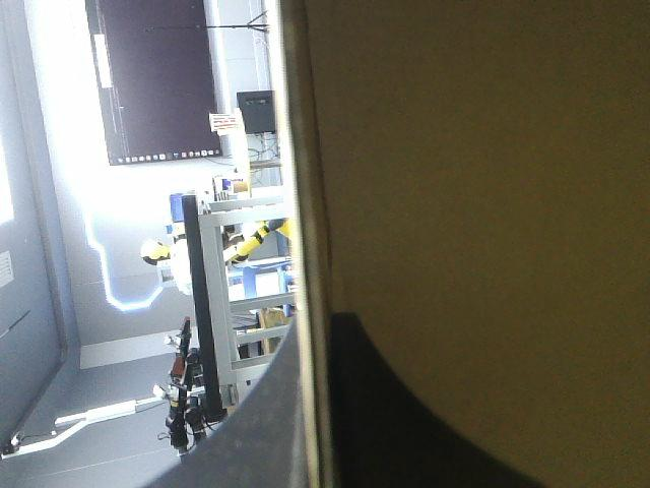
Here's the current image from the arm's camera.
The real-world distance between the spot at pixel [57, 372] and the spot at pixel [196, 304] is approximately 428 centimeters.
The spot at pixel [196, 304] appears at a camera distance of 186 centimeters.
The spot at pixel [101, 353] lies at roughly 546 centimeters from the camera.
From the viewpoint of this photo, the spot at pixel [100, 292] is 539 centimeters away.
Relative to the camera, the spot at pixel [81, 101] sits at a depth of 500 centimeters.
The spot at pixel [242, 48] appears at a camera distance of 510 centimeters.
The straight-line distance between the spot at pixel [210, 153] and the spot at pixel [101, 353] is 247 centimeters.
